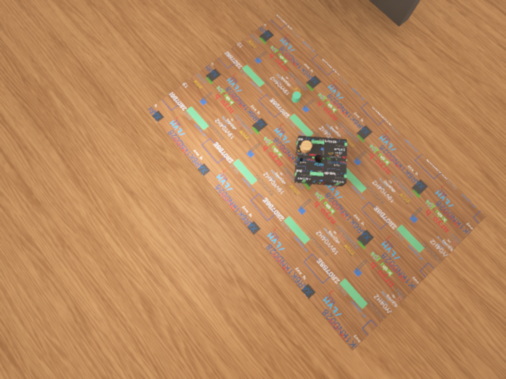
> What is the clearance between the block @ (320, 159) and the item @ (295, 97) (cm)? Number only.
16
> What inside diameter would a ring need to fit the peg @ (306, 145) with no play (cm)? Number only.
4
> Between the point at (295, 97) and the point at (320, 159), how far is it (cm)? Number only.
27
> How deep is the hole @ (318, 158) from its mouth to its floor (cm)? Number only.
4
